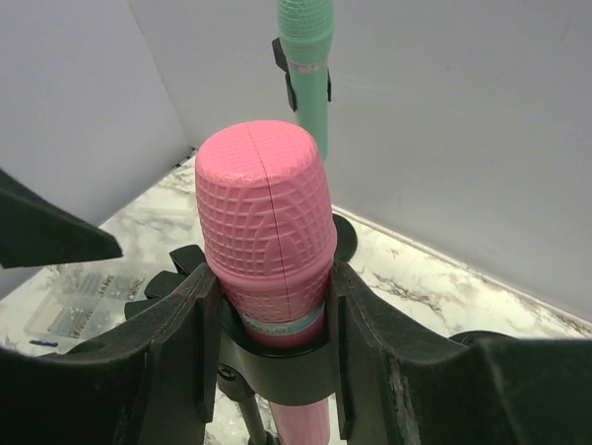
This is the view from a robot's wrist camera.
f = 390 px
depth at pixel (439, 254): 56.6 centimeters
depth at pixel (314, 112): 37.0 centimeters
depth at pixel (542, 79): 34.2 centimeters
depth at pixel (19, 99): 59.0 centimeters
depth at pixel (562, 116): 35.1 centimeters
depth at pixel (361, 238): 60.8 centimeters
